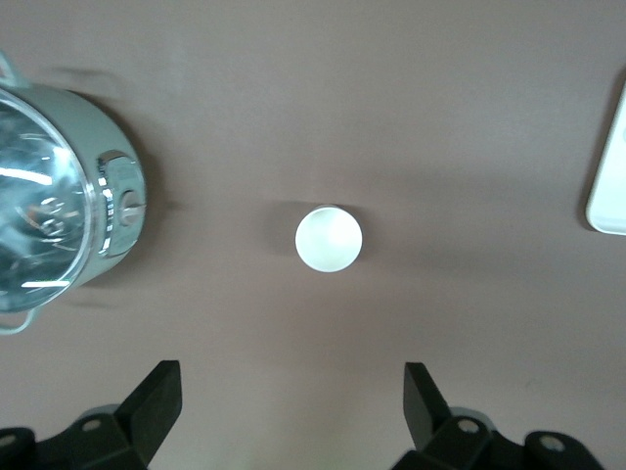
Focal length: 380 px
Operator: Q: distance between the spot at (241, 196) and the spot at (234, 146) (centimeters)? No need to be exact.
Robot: 7 centimeters
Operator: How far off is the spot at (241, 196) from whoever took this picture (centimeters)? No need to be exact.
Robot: 51 centimeters
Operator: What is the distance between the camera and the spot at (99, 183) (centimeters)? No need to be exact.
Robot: 39 centimeters
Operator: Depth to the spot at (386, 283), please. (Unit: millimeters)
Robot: 543 millimeters
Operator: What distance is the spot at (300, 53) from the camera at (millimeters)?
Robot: 466 millimeters
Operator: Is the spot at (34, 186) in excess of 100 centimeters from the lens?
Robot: no
